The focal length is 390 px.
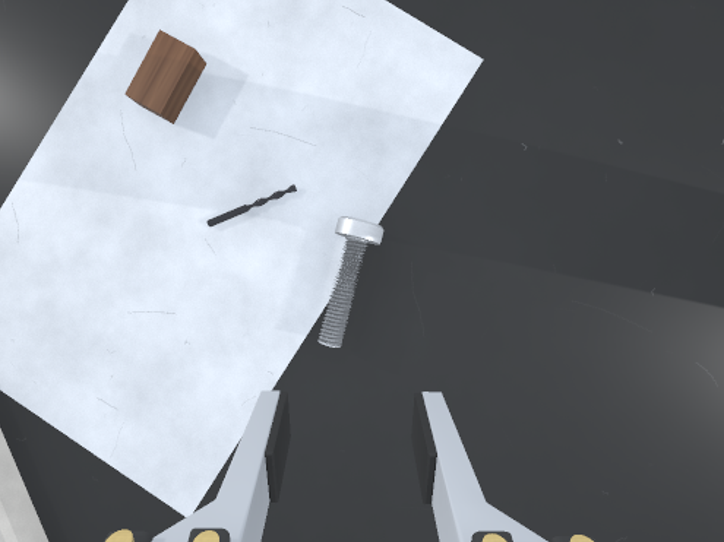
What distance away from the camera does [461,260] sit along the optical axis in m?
0.268

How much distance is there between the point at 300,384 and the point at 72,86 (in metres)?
0.266

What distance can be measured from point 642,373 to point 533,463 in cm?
9.4

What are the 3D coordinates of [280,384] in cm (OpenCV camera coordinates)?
(-5.7, 7.9, 26.8)

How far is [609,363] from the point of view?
0.874ft

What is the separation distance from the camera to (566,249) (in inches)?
10.51

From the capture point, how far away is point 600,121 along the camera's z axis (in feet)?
0.876

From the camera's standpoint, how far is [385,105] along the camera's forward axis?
26.8cm

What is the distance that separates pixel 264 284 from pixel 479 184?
0.162 meters

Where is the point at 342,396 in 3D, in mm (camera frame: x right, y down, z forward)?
(-13, 87, 268)

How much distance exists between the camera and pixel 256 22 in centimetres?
26.9

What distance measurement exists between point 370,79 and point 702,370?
294 millimetres

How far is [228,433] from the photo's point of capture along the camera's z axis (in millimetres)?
268

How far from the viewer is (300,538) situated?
26.8 centimetres

